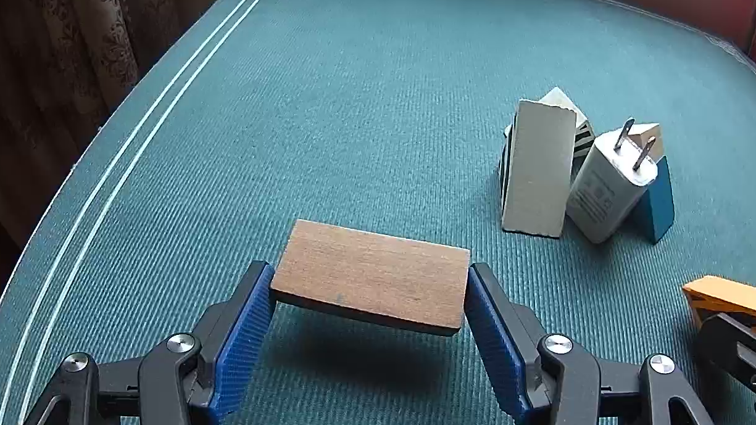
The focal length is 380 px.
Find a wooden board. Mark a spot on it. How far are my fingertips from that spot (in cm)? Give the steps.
Where the fingertips would meet: pixel (366, 266), depth ≈ 13.1 cm
Wooden board: pixel (392, 280), depth ≈ 11.2 cm
Forward = object depth - fingertip depth = 11.2 - 13.1 = -1.9 cm
Right of the fingertips ≈ 0.8 cm
Down from the fingertips ≈ 0.0 cm
Total distance = √(forward² + right² + down²) = √((-1.9)² + 0.8² + 0.0²) = 2.1 cm
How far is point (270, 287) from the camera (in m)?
0.11
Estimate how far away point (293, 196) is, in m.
0.17
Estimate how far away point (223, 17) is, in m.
0.31
